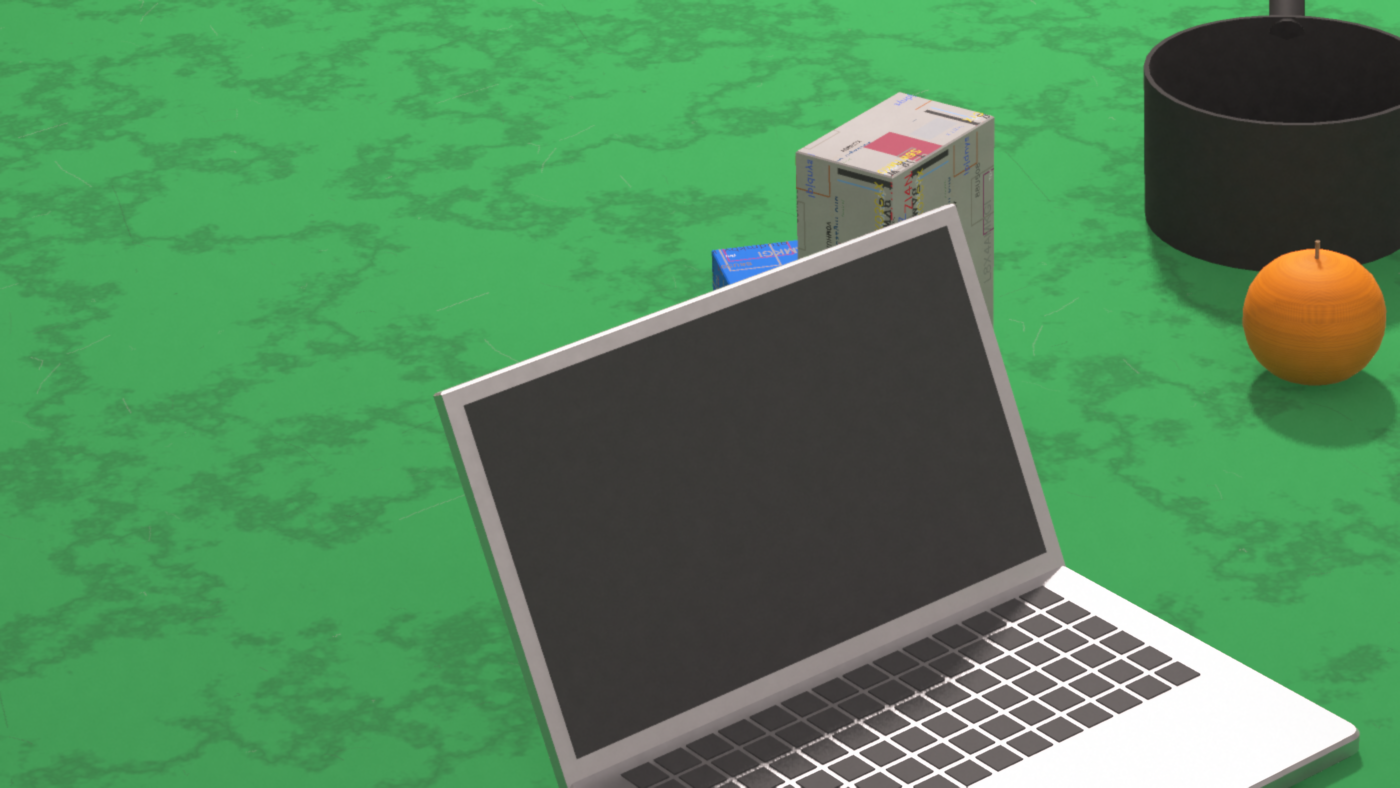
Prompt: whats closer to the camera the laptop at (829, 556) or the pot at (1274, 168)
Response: the laptop

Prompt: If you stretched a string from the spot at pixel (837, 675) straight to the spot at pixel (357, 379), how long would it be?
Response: 0.44 meters

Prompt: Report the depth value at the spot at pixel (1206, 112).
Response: 2.24 meters

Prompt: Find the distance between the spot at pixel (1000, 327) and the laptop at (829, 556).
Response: 0.38 meters

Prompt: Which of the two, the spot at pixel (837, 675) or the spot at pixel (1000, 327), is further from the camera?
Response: the spot at pixel (1000, 327)

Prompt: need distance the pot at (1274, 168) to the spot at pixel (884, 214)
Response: 0.33 meters

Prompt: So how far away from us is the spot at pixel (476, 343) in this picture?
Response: 2.22 meters

